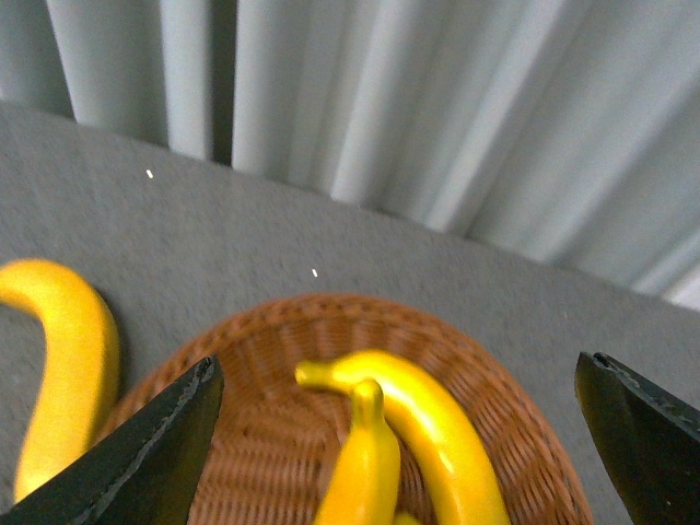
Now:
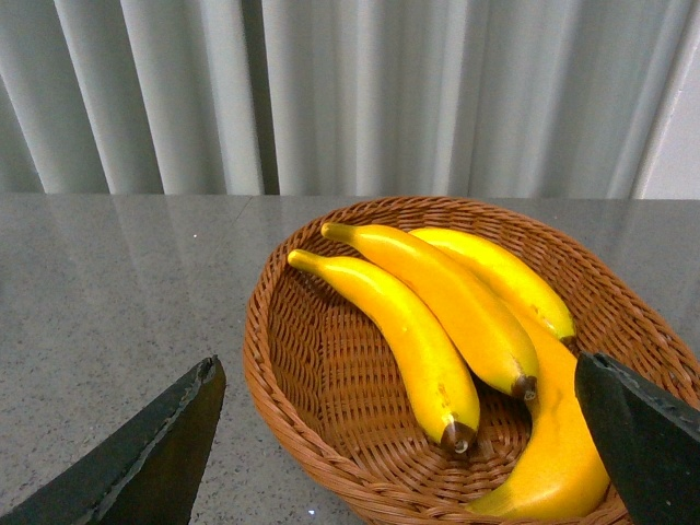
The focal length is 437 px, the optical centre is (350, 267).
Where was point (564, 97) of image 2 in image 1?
[640, 163]
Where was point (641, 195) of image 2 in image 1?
[674, 299]
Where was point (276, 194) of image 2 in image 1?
[227, 164]
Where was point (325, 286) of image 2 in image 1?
hidden
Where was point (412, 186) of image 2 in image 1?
[404, 203]
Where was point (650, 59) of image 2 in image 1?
out of view
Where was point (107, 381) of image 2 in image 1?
out of view
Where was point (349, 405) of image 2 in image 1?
out of view
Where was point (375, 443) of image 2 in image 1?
out of view
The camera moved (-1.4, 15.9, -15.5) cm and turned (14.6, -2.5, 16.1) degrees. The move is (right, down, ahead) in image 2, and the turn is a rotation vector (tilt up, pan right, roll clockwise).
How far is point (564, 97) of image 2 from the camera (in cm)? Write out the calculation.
Match in image 1: (640, 163)
Lens distortion: small
Corrected for the turn = (640, 163) rotated by (-14.6, 2.5, -16.1) degrees = (628, 197)
Disparity in y = 197 - 97 = 100 px
Pixels from centre = 197 - 267 = -70 px
Depth = (focal length * move down - pixels from centre * move ahead) / disparity = (437 * 15.9 - (-70) * (-15.5)) / 100 = (6948.3 - 1085) / 100 = 5863.3 / 100 = 58.6 cm
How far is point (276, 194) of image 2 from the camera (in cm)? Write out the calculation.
Match in image 1: (227, 164)
Lens distortion: small
Corrected for the turn = (227, 164) rotated by (-14.6, 2.5, -16.1) degrees = (241, 310)
Disparity in y = 310 - 194 = 116 px
Pixels from centre = 310 - 267 = 43 px
Depth = (focal length * move down - pixels from centre * move ahead) / disparity = (437 * 15.9 - 43 * (-15.5)) / 116 = (6948.3 - (-666.5)) / 116 = 7614.8 / 116 = 65.6 cm
